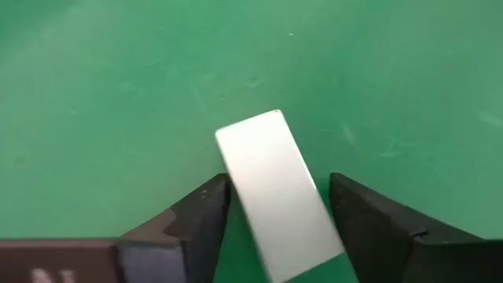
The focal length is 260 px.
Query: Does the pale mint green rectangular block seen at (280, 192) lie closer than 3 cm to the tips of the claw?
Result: yes
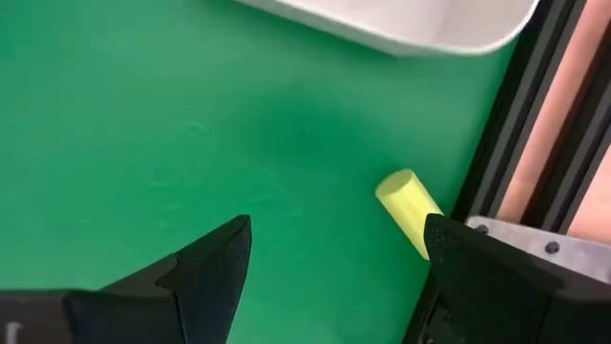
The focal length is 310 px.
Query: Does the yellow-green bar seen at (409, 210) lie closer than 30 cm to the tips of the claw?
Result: yes
